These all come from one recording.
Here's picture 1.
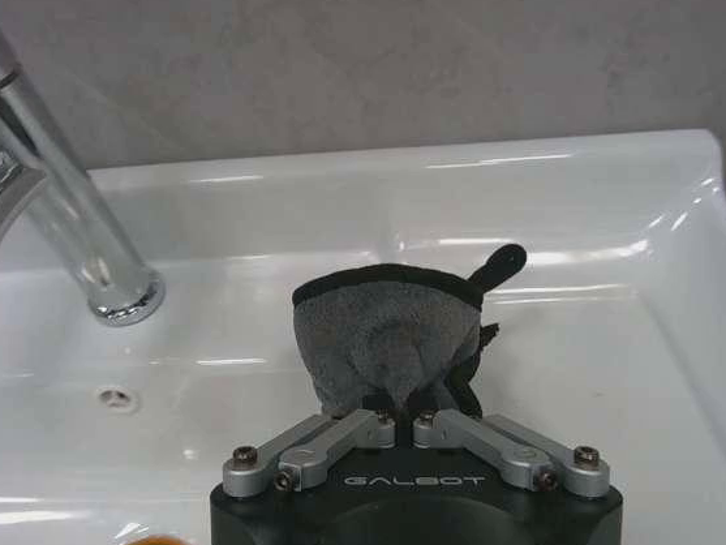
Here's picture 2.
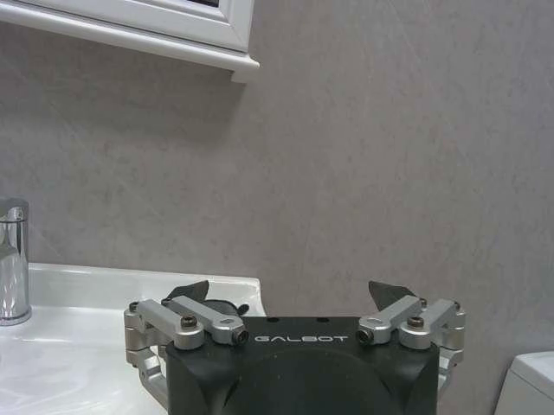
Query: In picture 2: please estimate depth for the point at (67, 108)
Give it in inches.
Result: 21.8 inches
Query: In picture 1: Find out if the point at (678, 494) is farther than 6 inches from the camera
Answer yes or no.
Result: yes
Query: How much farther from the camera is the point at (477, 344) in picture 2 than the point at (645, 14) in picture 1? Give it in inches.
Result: 21.6 inches
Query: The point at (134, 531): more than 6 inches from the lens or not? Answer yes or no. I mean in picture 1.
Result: yes
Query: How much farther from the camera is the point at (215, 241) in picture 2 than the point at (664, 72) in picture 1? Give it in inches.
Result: 13.2 inches
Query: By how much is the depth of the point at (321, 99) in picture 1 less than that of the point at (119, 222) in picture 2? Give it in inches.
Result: 10.9 inches
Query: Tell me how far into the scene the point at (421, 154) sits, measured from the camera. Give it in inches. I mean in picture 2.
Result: 27.8 inches
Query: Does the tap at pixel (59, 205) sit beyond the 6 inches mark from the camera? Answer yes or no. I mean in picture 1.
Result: yes
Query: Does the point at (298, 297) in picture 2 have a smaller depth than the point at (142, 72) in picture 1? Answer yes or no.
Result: no
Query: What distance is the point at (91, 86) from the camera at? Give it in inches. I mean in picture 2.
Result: 21.8 inches
